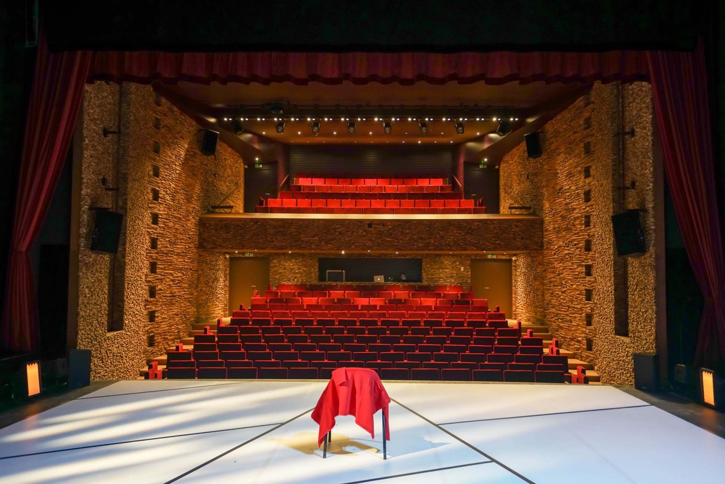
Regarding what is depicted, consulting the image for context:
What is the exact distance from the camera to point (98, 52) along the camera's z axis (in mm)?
5207

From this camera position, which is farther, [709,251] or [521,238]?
[521,238]

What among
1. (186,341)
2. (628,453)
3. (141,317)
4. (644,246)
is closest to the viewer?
(628,453)

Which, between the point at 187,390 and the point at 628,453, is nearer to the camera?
the point at 628,453

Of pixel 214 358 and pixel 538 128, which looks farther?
pixel 538 128

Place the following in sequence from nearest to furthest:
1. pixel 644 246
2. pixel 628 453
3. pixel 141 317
pixel 628 453 < pixel 644 246 < pixel 141 317

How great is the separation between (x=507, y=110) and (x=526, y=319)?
15.5 ft

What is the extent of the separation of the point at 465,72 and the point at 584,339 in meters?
5.10

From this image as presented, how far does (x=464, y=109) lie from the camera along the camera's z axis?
10039mm

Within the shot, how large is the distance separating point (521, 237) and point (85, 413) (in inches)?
324

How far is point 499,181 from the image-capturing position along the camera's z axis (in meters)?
12.6

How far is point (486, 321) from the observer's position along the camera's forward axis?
26.2ft

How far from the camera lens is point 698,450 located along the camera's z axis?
3.37 m

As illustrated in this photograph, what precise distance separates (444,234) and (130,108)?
6.34 metres

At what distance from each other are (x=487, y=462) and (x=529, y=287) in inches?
304

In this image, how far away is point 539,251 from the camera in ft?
31.4

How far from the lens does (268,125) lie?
11.1m

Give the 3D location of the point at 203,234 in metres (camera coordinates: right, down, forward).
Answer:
(-3.45, -0.16, 9.72)

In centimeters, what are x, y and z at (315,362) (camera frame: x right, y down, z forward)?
(-68, 177, 656)

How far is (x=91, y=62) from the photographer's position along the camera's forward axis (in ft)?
17.0

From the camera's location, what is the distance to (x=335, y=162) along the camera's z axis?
1385cm

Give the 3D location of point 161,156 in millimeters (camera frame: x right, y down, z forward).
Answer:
(-3628, -1543, 8094)

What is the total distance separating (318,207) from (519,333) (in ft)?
17.9
